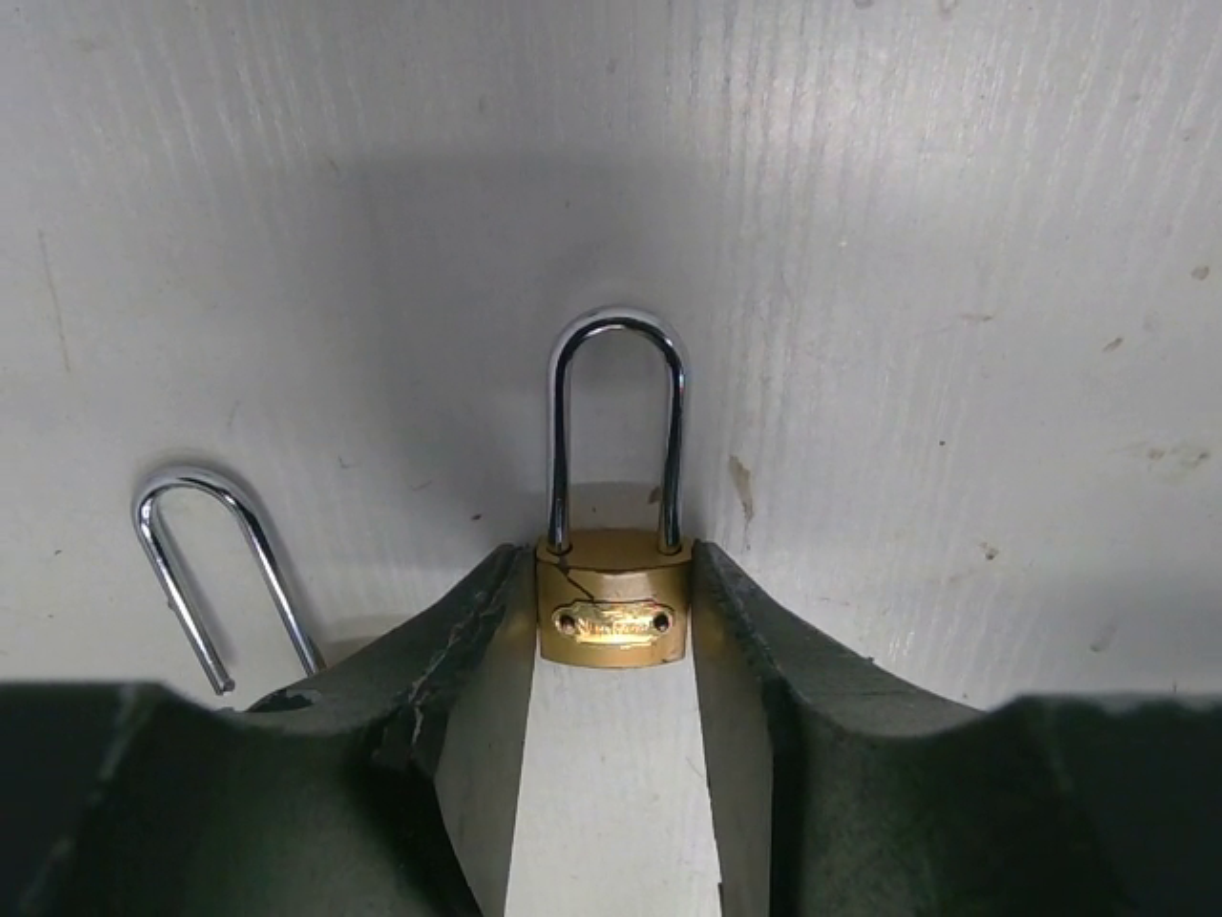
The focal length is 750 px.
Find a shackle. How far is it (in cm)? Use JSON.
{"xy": [617, 316], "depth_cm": 12.5}
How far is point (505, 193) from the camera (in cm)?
11.4
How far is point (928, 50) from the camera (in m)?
0.11
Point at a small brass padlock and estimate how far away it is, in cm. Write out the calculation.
Position in the image: (608, 583)
Edge pixels: (613, 308), (613, 667)
Span in the image = 667 - 308 = 359 px
True span ≈ 6.8 cm
Distance = focal length * true span / span in the image = 750 * 6.8 / 359 = 14.2 cm
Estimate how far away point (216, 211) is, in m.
0.11
